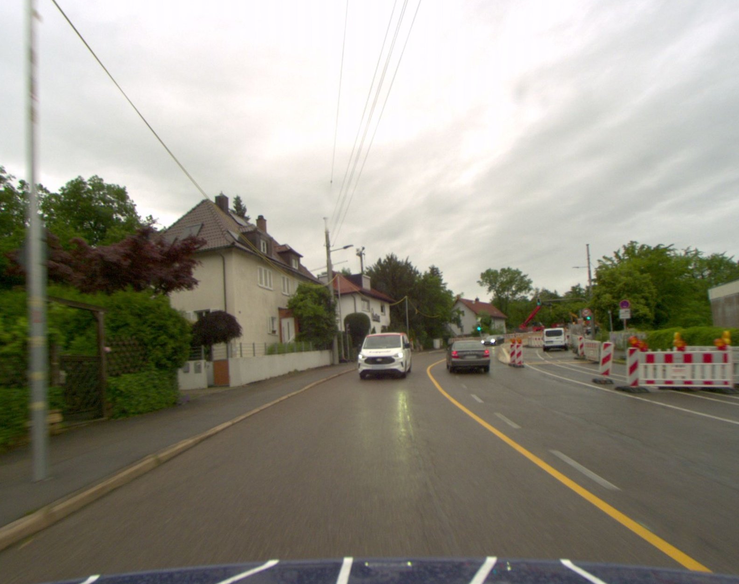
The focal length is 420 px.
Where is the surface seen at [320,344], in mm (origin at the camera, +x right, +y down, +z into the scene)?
(-3120, 3242, 25486)

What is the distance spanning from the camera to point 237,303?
74.5 feet

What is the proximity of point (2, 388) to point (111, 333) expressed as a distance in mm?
4021

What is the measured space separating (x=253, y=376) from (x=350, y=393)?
4.77 m

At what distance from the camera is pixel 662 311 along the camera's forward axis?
181 feet

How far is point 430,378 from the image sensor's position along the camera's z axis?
17235 millimetres

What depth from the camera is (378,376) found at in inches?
720

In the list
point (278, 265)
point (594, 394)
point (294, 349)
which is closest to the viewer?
point (594, 394)

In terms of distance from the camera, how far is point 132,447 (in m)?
6.41

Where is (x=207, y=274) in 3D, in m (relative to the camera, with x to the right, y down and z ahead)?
(-9.05, -0.93, 23.33)

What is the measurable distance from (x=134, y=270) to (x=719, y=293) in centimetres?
3910

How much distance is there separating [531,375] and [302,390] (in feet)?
30.4

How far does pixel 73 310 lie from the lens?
8035 mm

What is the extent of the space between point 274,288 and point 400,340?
33.8 ft

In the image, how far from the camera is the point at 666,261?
60445 millimetres

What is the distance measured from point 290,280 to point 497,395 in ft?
65.7

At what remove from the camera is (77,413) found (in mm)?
7959

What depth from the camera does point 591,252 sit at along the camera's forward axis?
50.8 meters

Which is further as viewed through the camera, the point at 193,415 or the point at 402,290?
the point at 402,290

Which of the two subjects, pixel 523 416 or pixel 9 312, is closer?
pixel 523 416

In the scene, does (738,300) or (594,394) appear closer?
(594,394)

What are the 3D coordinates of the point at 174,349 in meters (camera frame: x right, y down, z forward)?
(-5.18, 1.52, 10.82)

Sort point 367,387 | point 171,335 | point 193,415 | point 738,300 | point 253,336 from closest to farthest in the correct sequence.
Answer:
point 193,415 < point 171,335 < point 367,387 < point 253,336 < point 738,300
